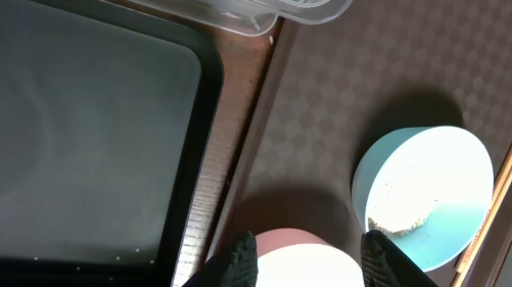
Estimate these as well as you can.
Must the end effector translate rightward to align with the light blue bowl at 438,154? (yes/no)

yes

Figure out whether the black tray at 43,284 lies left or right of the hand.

left

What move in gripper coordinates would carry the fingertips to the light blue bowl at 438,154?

116mm right, 73mm down, 178mm forward

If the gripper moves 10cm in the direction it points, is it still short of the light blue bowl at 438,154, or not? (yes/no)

yes

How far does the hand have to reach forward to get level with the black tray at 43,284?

75mm

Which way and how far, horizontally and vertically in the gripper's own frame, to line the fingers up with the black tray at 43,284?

168mm left, 110mm down

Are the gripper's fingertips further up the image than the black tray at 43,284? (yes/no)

yes

